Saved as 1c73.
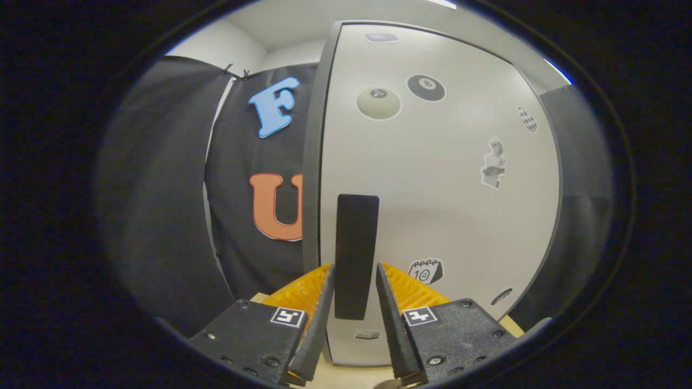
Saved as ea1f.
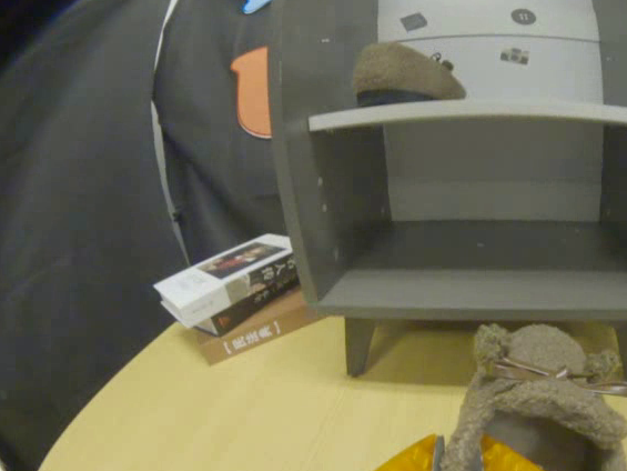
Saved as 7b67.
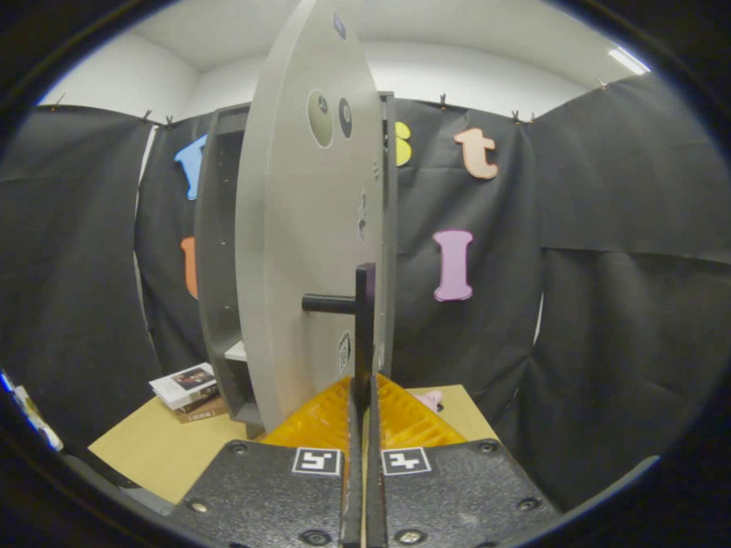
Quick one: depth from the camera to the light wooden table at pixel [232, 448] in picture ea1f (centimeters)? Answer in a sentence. Along the camera's viewing axis, the light wooden table at pixel [232, 448] in picture ea1f is 33.1 centimeters out.
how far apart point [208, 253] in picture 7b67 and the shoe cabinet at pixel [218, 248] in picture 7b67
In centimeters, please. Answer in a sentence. The shoe cabinet at pixel [218, 248] in picture 7b67 lies at a distance from point [208, 253] in picture 7b67 of about 3.7 centimeters.
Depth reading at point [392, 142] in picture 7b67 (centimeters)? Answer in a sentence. The camera is separated from point [392, 142] in picture 7b67 by 41.8 centimeters.
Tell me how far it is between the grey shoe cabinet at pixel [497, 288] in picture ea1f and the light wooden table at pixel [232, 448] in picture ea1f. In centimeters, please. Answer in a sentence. The real-world distance between the grey shoe cabinet at pixel [497, 288] in picture ea1f and the light wooden table at pixel [232, 448] in picture ea1f is approximately 34.3 centimeters.
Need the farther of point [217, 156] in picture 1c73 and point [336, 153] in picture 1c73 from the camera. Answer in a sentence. Comparing point [336, 153] in picture 1c73 and point [217, 156] in picture 1c73, the more distant object is point [217, 156] in picture 1c73.
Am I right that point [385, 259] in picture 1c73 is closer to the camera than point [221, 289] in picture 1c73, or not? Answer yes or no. yes
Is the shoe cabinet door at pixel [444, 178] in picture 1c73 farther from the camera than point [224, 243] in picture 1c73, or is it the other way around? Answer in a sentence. Between point [224, 243] in picture 1c73 and the shoe cabinet door at pixel [444, 178] in picture 1c73, the one that lies farther from the camera is point [224, 243] in picture 1c73.
